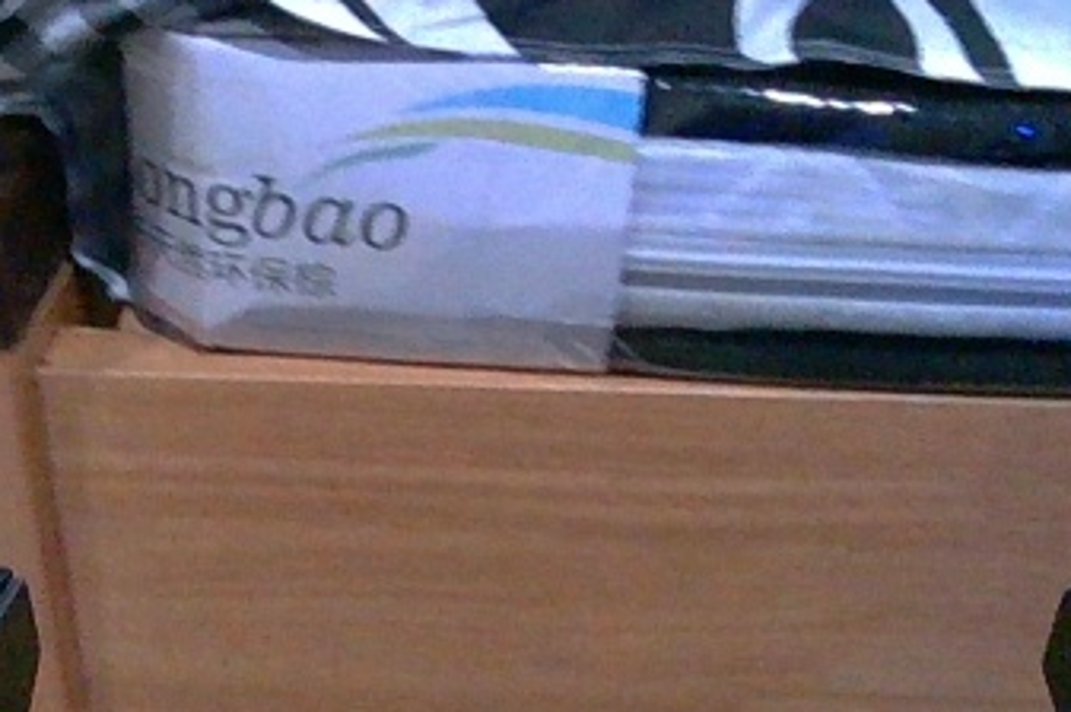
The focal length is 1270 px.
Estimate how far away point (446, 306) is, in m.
0.321
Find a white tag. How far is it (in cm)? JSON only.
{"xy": [376, 208], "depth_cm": 30.8}
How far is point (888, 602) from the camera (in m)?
0.359
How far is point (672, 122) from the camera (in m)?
0.297
